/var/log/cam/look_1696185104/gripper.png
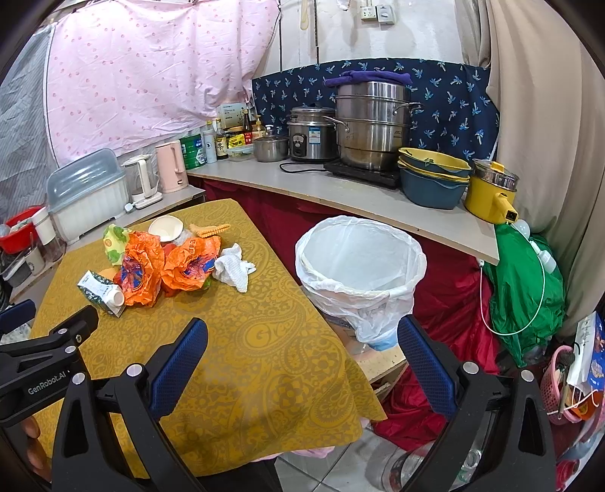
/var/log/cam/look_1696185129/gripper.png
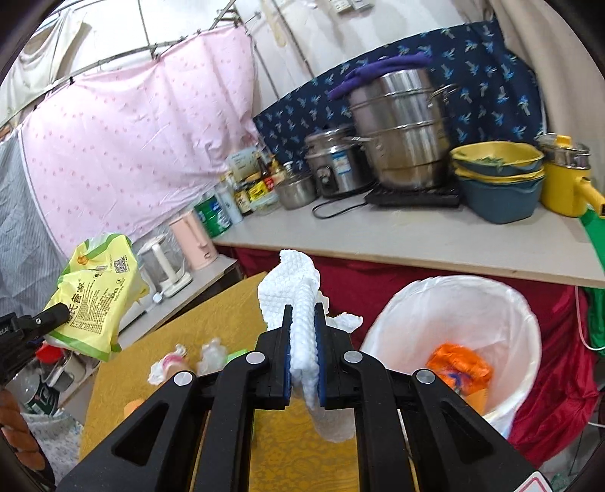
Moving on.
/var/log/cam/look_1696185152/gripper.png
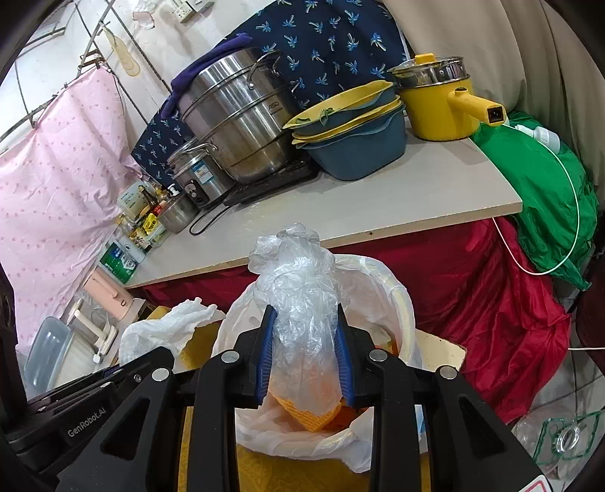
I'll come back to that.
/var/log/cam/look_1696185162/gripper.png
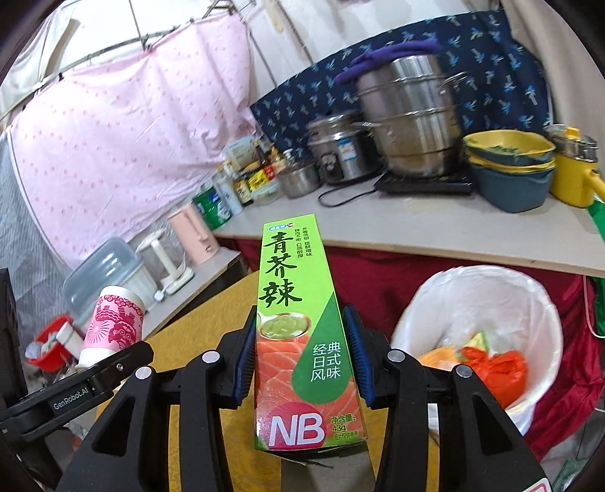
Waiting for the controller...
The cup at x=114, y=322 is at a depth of 13.6 centimetres.
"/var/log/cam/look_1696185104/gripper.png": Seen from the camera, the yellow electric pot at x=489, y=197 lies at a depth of 50.9 centimetres.
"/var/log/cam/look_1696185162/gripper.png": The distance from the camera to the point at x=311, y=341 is 9.4 centimetres.
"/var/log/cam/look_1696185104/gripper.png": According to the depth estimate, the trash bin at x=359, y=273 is 59.7 centimetres from the camera.
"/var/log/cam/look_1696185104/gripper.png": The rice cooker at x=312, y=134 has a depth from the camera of 91.9 centimetres.
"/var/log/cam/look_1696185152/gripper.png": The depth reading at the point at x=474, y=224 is 37.1 centimetres.
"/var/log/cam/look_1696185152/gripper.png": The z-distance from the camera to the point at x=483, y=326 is 46.8 centimetres.
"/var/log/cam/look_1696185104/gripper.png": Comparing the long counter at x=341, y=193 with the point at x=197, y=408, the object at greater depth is the long counter at x=341, y=193.
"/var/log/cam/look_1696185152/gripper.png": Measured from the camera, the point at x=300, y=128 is 36.4 centimetres away.
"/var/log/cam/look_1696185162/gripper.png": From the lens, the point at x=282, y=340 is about 9.6 centimetres away.
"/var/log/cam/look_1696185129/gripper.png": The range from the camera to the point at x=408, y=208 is 58.5 centimetres.
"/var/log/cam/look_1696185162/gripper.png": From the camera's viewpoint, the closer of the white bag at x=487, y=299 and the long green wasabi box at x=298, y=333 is the long green wasabi box.
